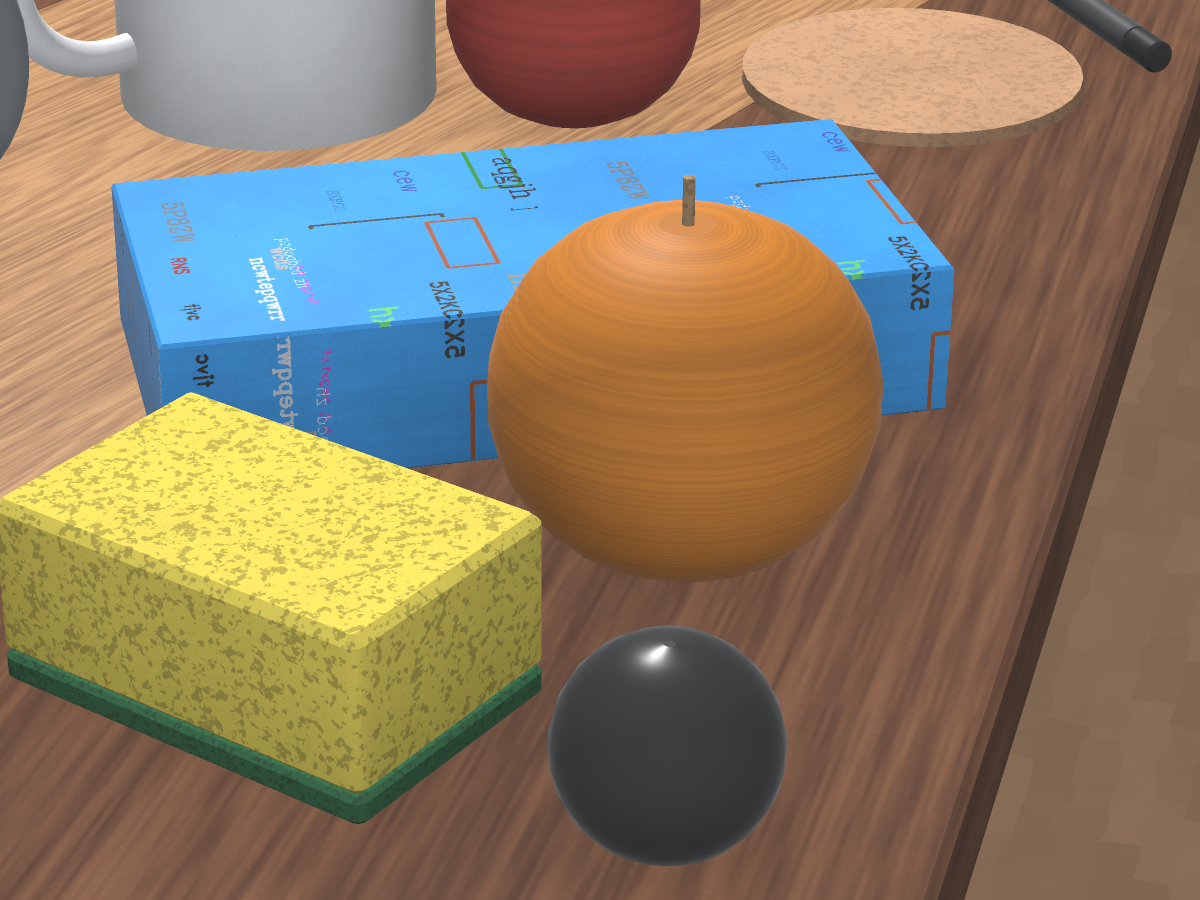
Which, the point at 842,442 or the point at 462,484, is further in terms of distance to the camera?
the point at 462,484

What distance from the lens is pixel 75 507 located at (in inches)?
24.02

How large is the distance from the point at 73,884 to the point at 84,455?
0.095 m

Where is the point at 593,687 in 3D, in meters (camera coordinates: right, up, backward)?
(-0.001, -0.042, -0.561)

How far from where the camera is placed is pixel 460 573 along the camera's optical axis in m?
0.592

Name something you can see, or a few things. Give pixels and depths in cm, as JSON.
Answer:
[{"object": "coaster", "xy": [913, 76], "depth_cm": 90.6}]

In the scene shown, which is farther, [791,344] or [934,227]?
[934,227]

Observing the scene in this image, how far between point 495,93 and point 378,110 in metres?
0.033

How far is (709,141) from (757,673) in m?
0.240

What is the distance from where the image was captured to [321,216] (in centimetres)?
73.8

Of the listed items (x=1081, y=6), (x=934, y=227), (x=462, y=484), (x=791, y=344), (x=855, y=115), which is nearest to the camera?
(x=791, y=344)

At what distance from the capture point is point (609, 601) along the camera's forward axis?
65.9 centimetres

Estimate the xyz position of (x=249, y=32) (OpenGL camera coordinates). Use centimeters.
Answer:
(-9.3, 11.1, -84.9)

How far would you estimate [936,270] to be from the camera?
717mm

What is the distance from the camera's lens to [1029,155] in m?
0.867

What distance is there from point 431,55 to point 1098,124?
0.609ft

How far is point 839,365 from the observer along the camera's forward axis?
0.634 m

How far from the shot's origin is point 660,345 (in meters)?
0.622
